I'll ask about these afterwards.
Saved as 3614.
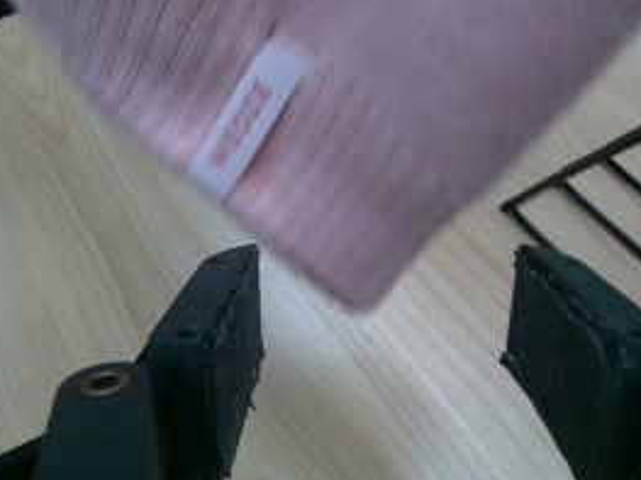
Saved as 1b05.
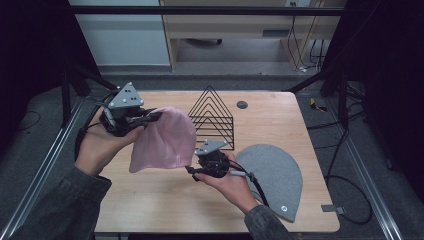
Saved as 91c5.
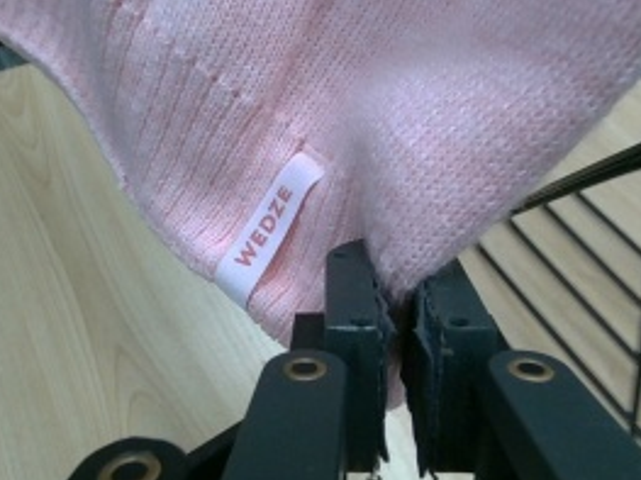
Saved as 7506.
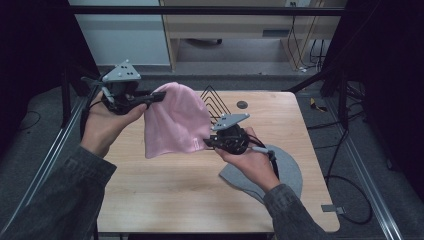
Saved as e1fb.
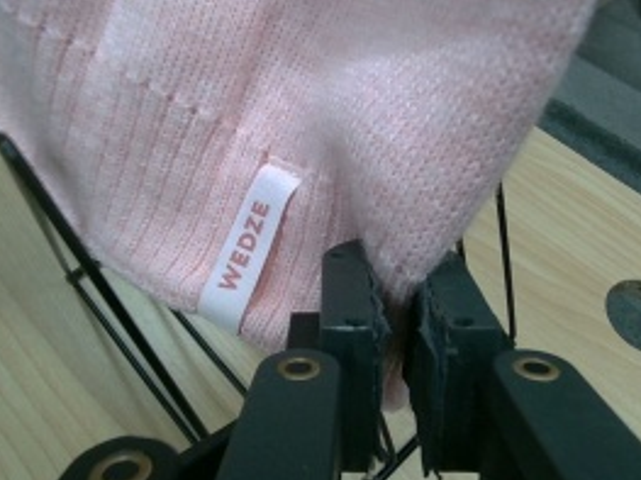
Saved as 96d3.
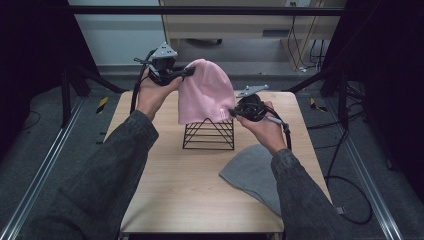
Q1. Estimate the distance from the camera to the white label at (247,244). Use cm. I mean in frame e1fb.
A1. 13.4

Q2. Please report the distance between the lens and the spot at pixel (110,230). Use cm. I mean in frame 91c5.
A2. 34.5

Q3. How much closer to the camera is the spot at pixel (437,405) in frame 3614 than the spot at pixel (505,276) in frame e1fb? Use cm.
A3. 10.7

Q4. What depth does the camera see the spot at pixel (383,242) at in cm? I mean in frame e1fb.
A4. 9.4

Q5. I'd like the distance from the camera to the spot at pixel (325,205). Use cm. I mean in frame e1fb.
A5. 11.8

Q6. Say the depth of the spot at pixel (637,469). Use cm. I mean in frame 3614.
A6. 7.0

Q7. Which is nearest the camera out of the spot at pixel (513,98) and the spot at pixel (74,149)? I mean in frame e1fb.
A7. spot at pixel (513,98)

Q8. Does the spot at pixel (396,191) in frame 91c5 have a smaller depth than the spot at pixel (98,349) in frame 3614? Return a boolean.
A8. True

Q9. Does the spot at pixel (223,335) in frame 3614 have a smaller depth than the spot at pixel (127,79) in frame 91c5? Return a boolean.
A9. True

